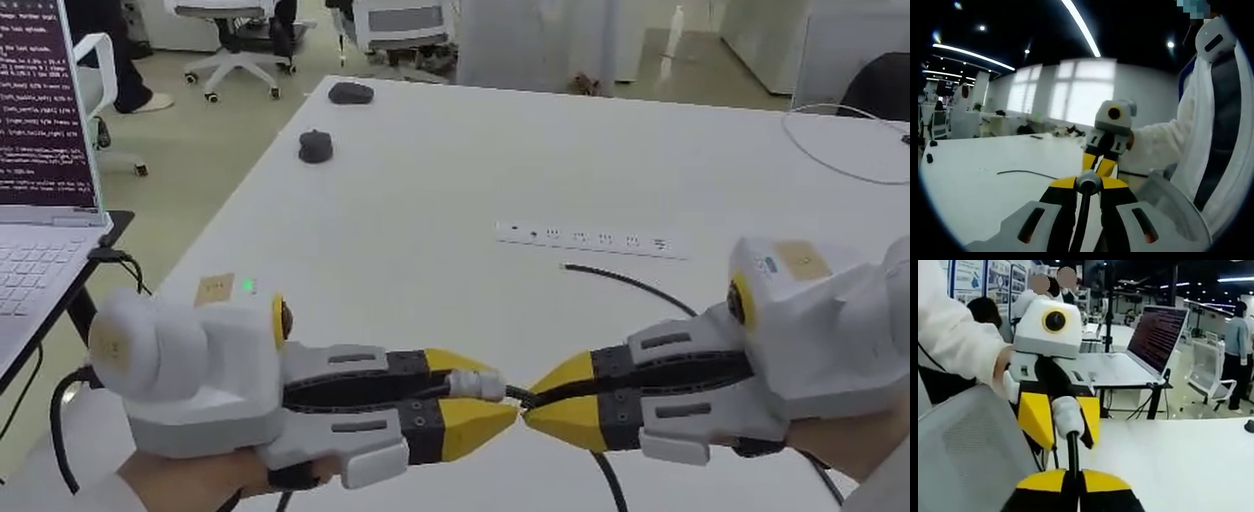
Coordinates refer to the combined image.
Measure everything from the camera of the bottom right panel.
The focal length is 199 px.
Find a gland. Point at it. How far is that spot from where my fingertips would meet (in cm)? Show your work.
Where the fingertips would meet: pixel (1083, 472), depth: about 12.5 cm
Gland: pixel (1065, 416), depth: about 13.6 cm
Ahead = object depth - fingertip depth = 13.6 - 12.5 = 1.1 cm
Right of the fingertips: about -1.2 cm
Down from the fingertips: about -3.8 cm
Total distance = sqrt(ahead^2 + right^2 + down^2) = sqrt(1.1^2 + (-1.2)^2 + (-3.8)^2) = 4.1 cm
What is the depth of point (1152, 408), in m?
0.78
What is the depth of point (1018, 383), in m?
0.17
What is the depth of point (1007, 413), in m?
0.37
